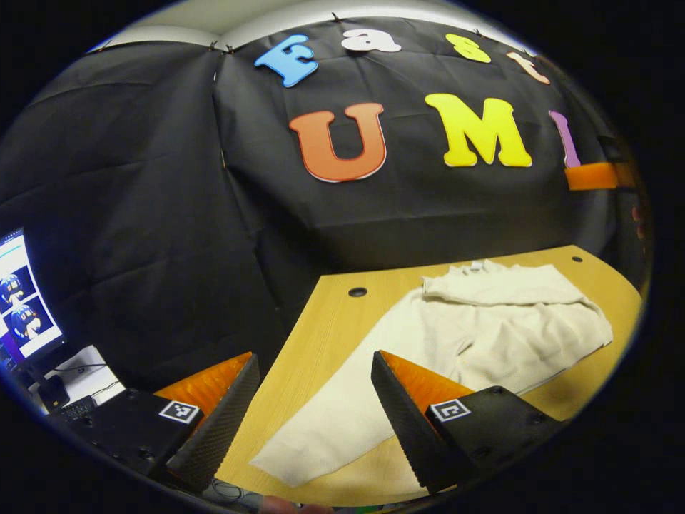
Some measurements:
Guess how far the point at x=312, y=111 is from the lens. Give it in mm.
623 mm
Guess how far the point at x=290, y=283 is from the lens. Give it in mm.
868 mm
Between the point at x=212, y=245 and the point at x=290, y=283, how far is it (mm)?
344 mm
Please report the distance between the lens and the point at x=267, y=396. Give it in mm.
280 mm
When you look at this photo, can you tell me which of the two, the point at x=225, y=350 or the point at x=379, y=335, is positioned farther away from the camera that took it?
The point at x=225, y=350
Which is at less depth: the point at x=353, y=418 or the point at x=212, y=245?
The point at x=353, y=418
